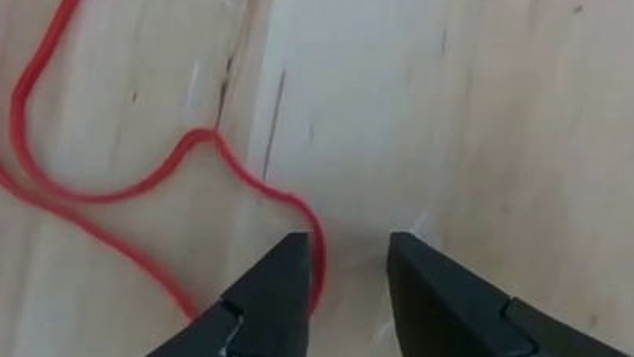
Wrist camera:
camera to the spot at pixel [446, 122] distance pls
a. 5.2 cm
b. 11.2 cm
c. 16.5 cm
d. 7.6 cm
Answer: b.
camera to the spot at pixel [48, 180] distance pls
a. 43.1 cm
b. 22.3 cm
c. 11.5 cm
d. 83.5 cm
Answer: c.
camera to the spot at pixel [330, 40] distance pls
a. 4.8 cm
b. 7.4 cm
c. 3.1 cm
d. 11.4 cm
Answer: d.
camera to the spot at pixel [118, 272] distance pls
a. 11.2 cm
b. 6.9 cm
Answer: a.
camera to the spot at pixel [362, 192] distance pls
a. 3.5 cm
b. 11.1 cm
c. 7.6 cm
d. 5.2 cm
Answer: b.
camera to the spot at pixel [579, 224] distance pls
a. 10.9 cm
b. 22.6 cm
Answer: a.
